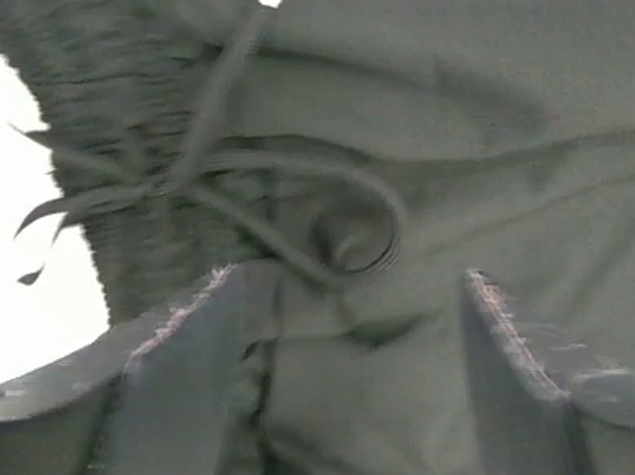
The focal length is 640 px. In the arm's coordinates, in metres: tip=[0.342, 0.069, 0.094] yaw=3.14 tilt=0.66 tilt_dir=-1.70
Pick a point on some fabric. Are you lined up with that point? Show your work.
Fabric: pixel (608, 43)
Going straight down, the gripper lands at: (339, 219)
Error right in the picture ~ 0.091 m
Error up in the picture ~ 0.057 m
Picture right, in the arm's axes = (cos(yaw), sin(yaw)) = (cos(3.14), sin(3.14)) = (-1.000, 0.002)
Picture up, in the arm's axes = (-sin(yaw), cos(yaw)) = (-0.002, -1.000)
Move = error right * picture right + error up * picture up = 0.091 * (-1.000, 0.002) + 0.057 * (-0.002, -1.000) = (-0.091, -0.057) m
Target = tip + move = (0.342, 0.069) + (-0.091, -0.057) = (0.251, 0.012) m
Distance to move = sqrt((-0.091)**2 + (-0.057)**2) = 0.107 m
Lined up (within 0.02 m)? 0.107 >= 0.02, so no
